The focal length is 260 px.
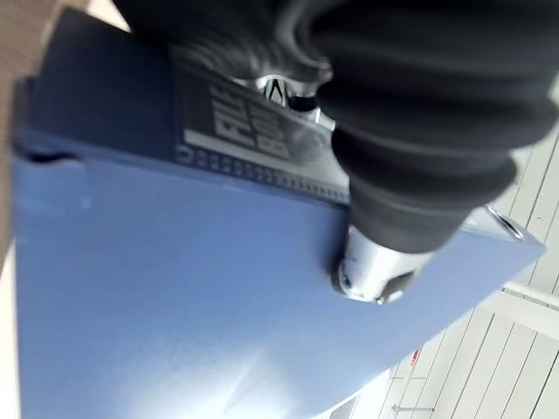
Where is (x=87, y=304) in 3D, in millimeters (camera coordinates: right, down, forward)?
(-54, 24, 71)

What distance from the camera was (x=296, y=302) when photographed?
4.05 inches

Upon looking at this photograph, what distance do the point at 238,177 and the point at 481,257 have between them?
5.90 inches

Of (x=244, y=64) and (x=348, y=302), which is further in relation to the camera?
(x=348, y=302)

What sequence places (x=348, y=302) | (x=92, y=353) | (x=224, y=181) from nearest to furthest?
(x=224, y=181)
(x=92, y=353)
(x=348, y=302)

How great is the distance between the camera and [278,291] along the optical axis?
0.095 metres

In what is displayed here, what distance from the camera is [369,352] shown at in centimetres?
17.1

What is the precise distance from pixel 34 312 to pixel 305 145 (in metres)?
0.089

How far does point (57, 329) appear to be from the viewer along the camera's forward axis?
0.237 feet

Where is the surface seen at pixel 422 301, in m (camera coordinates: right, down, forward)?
(0.077, 0.048, 0.150)

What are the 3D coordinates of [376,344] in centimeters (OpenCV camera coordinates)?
(5.7, 8.2, 16.8)

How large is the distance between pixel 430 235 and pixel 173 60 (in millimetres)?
89

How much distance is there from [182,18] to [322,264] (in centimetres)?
8.1

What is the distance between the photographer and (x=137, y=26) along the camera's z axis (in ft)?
0.229

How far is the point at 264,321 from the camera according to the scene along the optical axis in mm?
105

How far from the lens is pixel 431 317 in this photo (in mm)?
171

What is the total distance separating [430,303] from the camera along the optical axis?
0.157m

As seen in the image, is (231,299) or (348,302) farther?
(348,302)

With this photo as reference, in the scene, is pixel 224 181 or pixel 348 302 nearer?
pixel 224 181

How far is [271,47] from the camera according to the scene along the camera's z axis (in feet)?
0.205

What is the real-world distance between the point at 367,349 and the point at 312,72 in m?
0.164

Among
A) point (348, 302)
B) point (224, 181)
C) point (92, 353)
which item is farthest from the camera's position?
point (348, 302)
